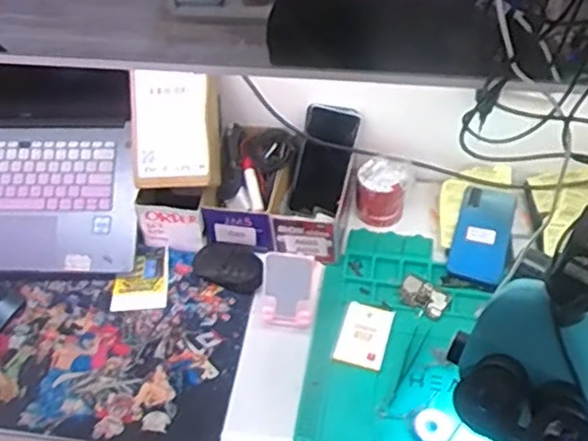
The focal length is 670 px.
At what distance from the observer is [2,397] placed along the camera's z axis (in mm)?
873

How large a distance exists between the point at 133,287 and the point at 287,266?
238mm

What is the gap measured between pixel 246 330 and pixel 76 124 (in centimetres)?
41.2

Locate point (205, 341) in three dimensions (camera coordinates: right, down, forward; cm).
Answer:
(-12.0, 16.4, 91.1)

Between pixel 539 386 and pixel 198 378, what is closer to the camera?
pixel 539 386

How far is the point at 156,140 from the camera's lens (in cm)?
94.2

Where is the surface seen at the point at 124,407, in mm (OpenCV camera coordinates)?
(-216, 238, 855)

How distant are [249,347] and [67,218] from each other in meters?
0.339

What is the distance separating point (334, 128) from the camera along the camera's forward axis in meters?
0.976

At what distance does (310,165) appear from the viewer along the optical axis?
3.304 ft

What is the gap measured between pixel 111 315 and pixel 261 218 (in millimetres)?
253

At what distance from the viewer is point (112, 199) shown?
1002mm

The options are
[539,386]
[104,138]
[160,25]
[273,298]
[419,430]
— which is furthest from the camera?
[104,138]

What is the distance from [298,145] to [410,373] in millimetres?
370

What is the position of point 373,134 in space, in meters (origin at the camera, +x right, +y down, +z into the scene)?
(0.121, -0.132, 1.035)

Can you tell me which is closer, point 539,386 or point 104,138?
point 539,386

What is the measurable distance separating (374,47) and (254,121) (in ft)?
0.878

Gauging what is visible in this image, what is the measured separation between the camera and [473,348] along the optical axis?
0.569 metres

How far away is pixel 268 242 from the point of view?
97.2 cm

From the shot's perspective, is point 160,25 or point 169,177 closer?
point 160,25

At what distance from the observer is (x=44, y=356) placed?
2.983 feet

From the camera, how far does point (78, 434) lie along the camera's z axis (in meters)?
0.844

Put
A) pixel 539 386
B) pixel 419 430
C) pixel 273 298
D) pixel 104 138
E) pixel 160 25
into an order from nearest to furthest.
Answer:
pixel 539 386 < pixel 160 25 < pixel 419 430 < pixel 273 298 < pixel 104 138
